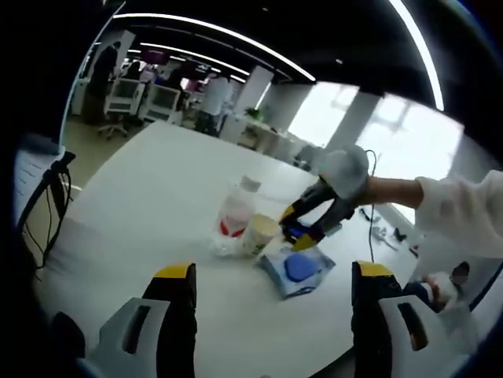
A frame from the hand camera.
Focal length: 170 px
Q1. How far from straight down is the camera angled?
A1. Approx. 65°.

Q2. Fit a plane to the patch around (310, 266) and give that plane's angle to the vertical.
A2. Approx. 88°.

